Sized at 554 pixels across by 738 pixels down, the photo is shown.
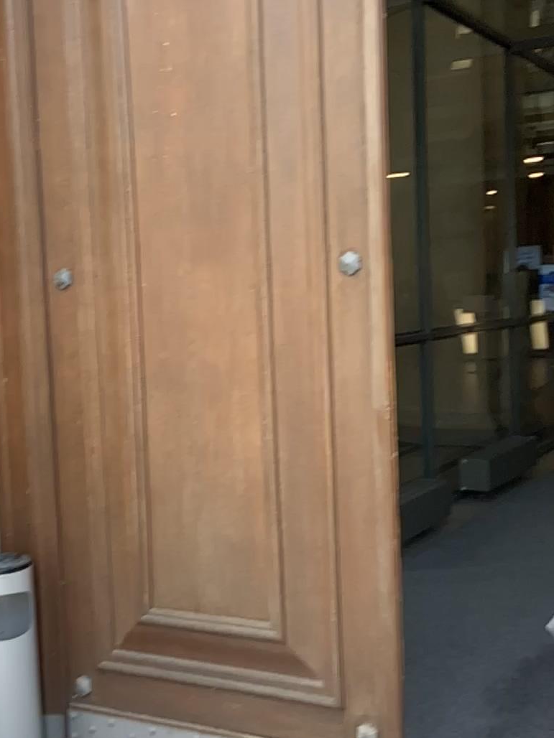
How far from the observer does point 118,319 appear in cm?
340

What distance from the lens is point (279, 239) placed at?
3.12m

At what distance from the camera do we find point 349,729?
124 inches

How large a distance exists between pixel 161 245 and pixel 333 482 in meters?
0.85

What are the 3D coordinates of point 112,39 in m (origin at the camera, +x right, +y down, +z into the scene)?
(-0.48, -0.95, 3.32)

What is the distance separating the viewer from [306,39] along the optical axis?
3.03 metres

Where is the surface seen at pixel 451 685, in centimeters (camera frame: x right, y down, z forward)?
(63, 114, 416)

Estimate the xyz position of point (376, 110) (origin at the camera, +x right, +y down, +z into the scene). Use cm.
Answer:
(25, -66, 298)

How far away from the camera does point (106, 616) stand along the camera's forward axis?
11.5ft

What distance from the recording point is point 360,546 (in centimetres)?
307

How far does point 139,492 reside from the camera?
341cm

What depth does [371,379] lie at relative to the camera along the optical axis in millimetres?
3041

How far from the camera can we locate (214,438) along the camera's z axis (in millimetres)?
3276
